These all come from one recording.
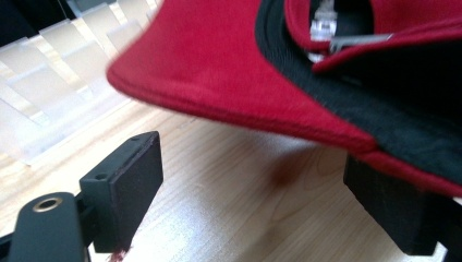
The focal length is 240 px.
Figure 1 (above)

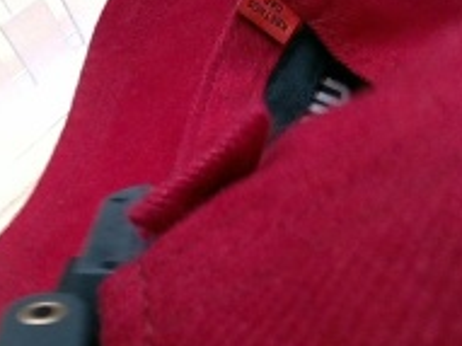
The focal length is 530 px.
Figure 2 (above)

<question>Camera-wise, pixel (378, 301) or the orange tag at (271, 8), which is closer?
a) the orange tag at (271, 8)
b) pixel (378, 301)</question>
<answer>b</answer>
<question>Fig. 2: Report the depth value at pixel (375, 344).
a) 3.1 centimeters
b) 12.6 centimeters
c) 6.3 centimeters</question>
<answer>c</answer>
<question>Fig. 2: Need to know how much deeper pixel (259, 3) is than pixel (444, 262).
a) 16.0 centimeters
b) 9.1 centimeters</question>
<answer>b</answer>
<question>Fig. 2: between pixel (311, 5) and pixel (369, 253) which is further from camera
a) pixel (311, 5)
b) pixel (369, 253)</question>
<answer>a</answer>
